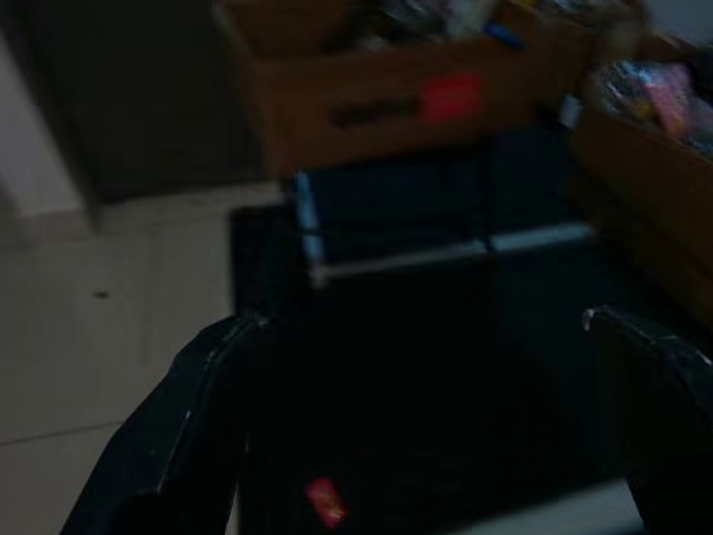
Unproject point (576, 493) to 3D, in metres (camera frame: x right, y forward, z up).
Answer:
(0.344, 0.846, -0.354)

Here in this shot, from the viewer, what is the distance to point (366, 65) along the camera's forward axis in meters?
0.762

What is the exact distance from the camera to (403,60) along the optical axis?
0.773 meters

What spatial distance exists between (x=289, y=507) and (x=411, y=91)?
66.5cm

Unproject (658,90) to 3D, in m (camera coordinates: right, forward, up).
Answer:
(0.567, 0.993, 0.334)

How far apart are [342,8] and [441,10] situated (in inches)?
6.82

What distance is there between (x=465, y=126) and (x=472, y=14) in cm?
18.9

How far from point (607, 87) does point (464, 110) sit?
1.244 feet

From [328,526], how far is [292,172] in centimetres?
54.0

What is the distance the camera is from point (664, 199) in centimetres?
98.0

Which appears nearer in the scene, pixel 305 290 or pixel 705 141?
pixel 705 141

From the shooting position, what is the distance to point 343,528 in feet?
2.771

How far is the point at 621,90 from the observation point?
1.021m

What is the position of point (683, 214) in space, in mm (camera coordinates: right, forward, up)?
(591, 956, 95)

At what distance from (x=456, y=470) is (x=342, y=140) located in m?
0.556

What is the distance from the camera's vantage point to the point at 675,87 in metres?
1.020

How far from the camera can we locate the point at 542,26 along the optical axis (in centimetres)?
81.1

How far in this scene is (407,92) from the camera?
0.809m

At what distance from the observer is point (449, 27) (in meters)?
0.917
